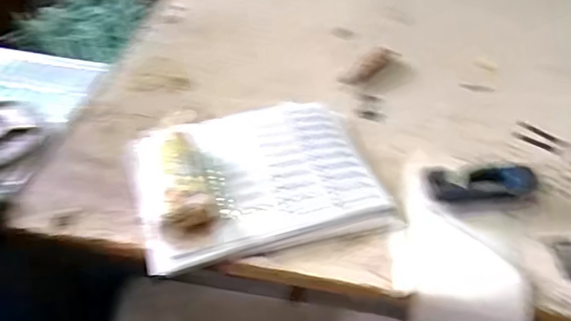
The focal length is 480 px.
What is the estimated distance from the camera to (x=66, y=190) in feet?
1.776

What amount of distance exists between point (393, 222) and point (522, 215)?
0.489ft

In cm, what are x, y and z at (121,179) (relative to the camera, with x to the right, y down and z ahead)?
(-19.4, 2.3, 56.3)

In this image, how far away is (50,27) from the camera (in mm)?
1149

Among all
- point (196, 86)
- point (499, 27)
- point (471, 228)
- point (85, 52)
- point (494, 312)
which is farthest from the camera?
point (85, 52)

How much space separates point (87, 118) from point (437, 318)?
1.628 feet

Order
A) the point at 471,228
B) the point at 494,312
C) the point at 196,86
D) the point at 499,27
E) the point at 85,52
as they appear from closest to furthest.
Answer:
the point at 494,312 < the point at 471,228 < the point at 196,86 < the point at 499,27 < the point at 85,52

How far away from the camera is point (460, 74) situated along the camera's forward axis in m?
0.784

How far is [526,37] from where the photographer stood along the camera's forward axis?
85.8cm

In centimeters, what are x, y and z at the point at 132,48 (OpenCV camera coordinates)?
(-24.7, -18.0, 77.0)

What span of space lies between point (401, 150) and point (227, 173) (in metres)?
0.224

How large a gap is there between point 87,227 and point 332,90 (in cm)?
38.6

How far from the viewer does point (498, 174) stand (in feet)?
1.818

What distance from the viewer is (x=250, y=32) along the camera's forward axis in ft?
2.700

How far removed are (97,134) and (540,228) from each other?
541 millimetres

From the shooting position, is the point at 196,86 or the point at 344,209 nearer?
the point at 344,209

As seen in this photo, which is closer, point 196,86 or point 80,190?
point 80,190

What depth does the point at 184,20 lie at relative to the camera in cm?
83.0

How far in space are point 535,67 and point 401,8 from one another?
0.930 ft

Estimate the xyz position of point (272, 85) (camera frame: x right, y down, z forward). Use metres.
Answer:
(-0.019, -0.114, 0.725)

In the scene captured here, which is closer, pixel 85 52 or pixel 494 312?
pixel 494 312

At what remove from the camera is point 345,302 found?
0.490 metres

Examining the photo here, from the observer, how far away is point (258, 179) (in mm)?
547
